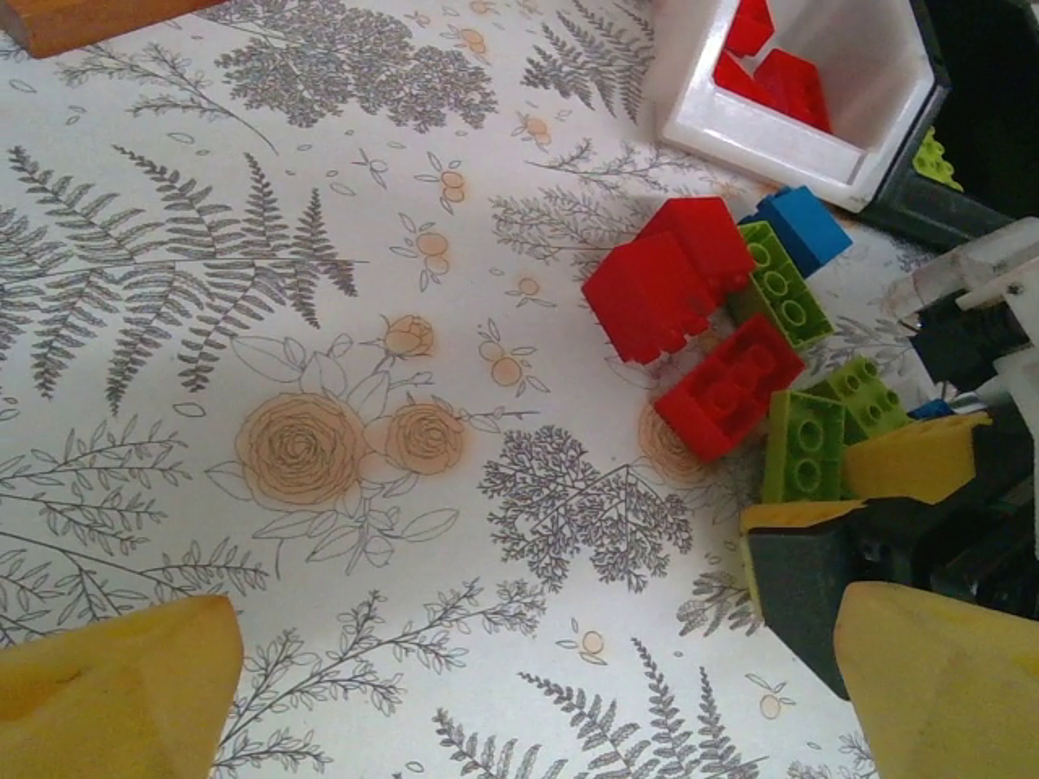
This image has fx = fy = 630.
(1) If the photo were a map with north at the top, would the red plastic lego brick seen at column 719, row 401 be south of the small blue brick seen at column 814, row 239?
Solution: yes
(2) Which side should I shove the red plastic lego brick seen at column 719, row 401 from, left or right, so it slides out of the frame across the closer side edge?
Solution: left
